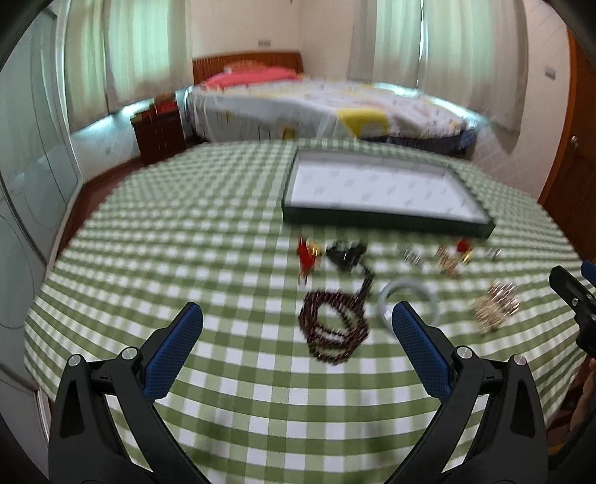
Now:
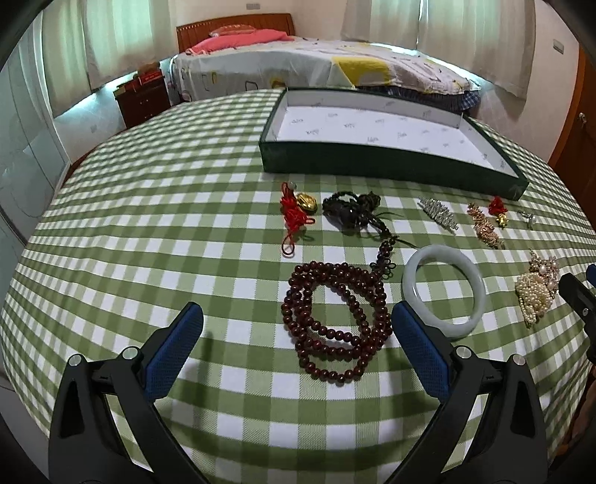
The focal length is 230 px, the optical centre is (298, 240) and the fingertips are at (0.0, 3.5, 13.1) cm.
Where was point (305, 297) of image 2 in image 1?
[313, 311]
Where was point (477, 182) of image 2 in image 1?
[449, 228]
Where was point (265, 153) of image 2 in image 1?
[284, 210]
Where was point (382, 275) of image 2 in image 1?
[364, 299]
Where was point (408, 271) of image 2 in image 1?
[381, 297]
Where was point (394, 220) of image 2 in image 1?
[376, 260]
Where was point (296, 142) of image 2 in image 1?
[309, 208]
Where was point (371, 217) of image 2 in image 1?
[359, 259]
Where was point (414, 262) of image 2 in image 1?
[386, 291]
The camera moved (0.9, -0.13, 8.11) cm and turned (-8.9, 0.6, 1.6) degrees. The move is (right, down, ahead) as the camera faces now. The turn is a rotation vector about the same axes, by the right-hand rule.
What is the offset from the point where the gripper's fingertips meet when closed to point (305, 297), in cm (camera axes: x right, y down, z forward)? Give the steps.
Match in image 1: (313, 311)
Lens distortion: small
Without the rotation = (313, 311) rotated by (8.9, -0.6, -1.6) degrees = (312, 273)
Disparity in y = 273 - 297 = -24 px
Pixels from centre = 273 - 240 = 33 px
Depth = (focal length * move down - pixels from centre * move ahead) / disparity = (230 * (-0.13) - 33 * 8.11) / (-24) = (-29.9 - 267.63) / (-24) = -297.53 / (-24) = 12.4 cm
Right of the camera = (x - centre x) * depth / focal length = (305 - 298) * 12.4 / 230 = 0.4 cm
Down from the camera = (y - centre y) * depth / focal length = (297 - 240) * 12.4 / 230 = 3.1 cm
Offset = (right, down, depth) - fingertips = (0.4, 3.1, 12.4) - (0.0, 3.5, 13.1) = (0.4, -0.4, -0.7) cm
Between the fingers? yes
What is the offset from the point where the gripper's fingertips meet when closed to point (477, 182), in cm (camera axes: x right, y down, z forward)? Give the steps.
Match in image 1: (449, 228)
Lens distortion: too large to triangulate
Depth ~ 19.4 cm
Right of the camera ~ 20.1 cm
Down from the camera ~ -6.5 cm
Offset = (right, down, depth) - fingertips = (20.1, -6.5, 19.4) - (0.0, 3.5, 13.1) = (20.1, -10.0, 6.3) cm
Between the fingers? no
